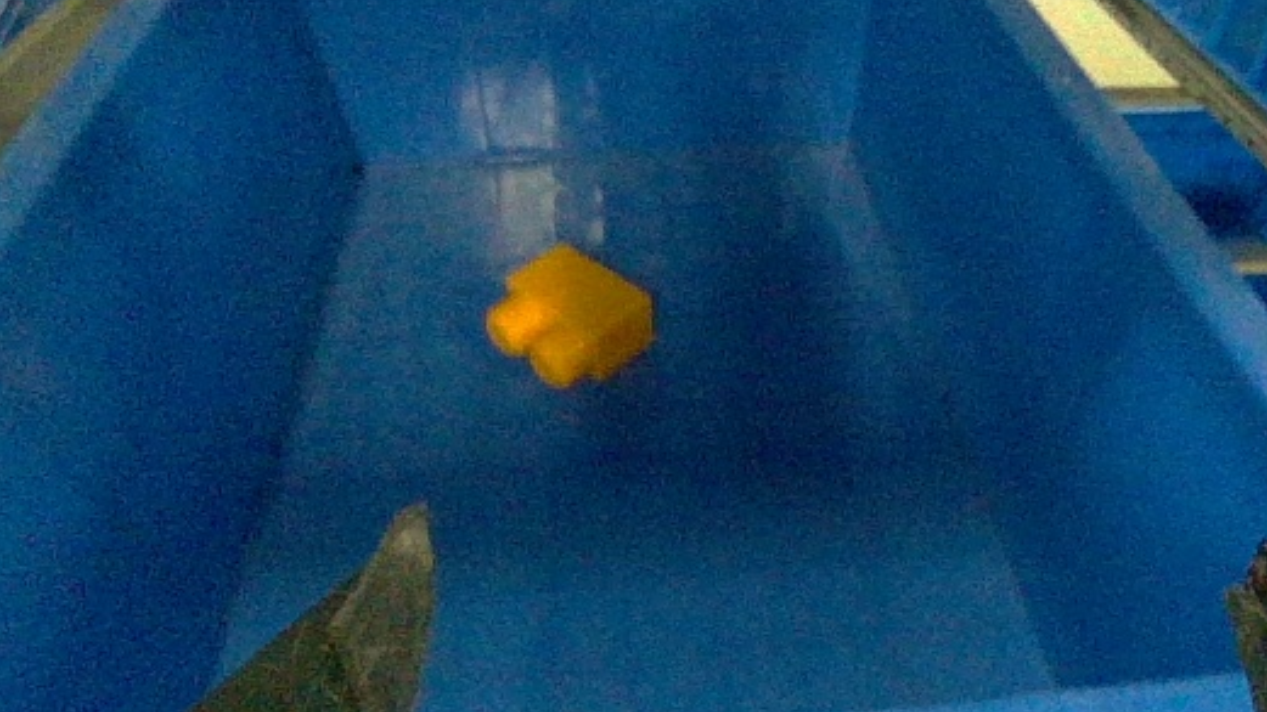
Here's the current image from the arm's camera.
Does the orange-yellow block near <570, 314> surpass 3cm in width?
Yep.
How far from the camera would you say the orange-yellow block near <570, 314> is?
The depth is 45.4cm.
